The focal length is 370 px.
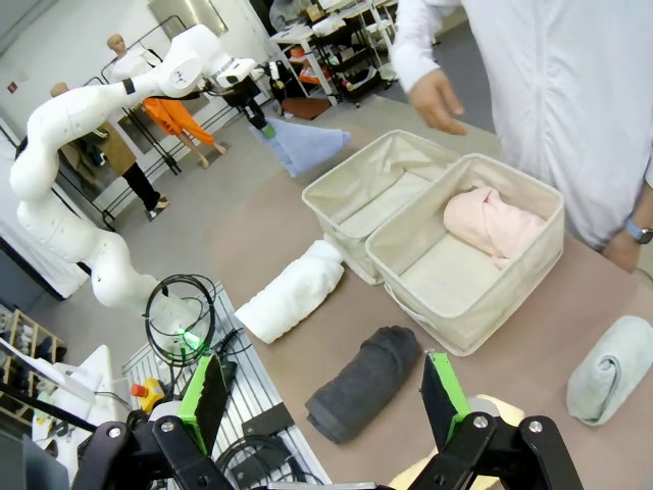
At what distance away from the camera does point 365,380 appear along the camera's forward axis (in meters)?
0.537

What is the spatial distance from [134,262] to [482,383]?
3336mm

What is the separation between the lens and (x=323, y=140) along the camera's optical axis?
3.124 feet

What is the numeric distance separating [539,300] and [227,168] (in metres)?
3.298

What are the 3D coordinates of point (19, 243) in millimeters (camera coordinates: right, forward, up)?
(-3339, 3033, 97)

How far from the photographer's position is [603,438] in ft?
1.208

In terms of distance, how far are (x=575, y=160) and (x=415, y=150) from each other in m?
0.381

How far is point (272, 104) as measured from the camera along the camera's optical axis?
3942mm

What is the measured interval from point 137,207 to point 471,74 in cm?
380.5

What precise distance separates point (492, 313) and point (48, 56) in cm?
471.9

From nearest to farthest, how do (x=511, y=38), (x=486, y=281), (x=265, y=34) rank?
(x=511, y=38) < (x=486, y=281) < (x=265, y=34)

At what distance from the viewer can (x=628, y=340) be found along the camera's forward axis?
0.359m

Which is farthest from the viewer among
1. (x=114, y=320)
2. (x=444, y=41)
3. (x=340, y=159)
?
(x=444, y=41)

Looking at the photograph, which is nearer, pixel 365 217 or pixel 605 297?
pixel 605 297

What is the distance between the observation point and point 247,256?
3.117ft

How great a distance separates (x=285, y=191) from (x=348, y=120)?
2.137 meters

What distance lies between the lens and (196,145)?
3.764 m

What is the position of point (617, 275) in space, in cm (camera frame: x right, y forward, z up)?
(49.8, 49.5, -3.9)

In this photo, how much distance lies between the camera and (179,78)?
702 mm

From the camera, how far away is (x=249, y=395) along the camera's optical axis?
85.5cm

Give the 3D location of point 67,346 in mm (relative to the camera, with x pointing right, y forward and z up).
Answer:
(-2498, 2874, -907)

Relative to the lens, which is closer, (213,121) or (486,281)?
(486,281)
